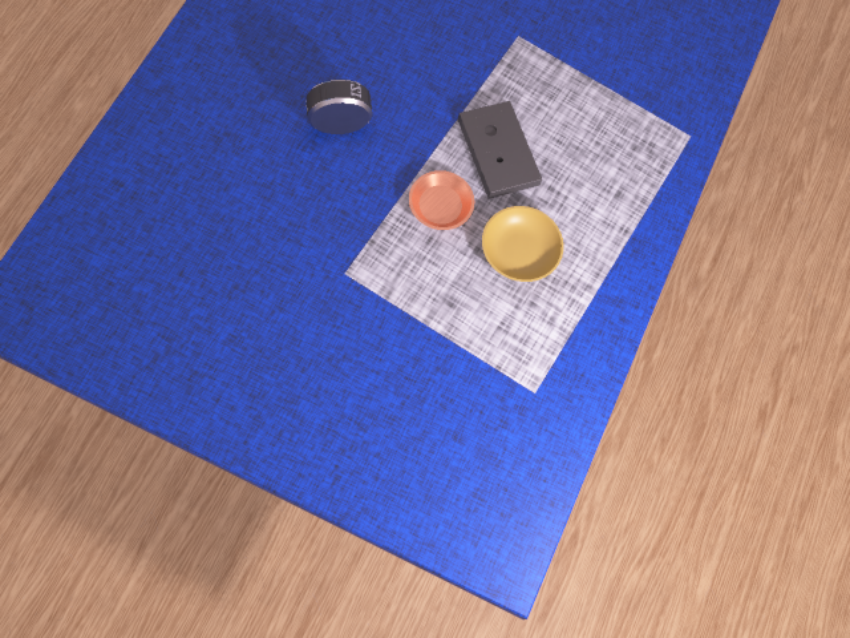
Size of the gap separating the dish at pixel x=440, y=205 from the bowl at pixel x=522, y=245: 2.5 centimetres
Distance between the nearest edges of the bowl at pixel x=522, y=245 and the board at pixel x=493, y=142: 3.0 centimetres
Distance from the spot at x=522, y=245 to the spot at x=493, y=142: 14.8 centimetres
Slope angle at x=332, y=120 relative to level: 90°
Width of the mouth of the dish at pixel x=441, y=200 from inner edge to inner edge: 7.8 centimetres
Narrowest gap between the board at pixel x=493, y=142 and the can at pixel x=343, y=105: 12.2 centimetres
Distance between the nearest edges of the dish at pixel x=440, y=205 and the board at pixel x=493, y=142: 2.2 centimetres
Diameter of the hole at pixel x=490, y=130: 1.7 centimetres
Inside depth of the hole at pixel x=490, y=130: 0.5 centimetres
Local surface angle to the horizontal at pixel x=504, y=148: 0°
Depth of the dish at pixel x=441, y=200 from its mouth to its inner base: 1.3 centimetres
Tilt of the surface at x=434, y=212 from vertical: 90°
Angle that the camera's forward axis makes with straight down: 20°
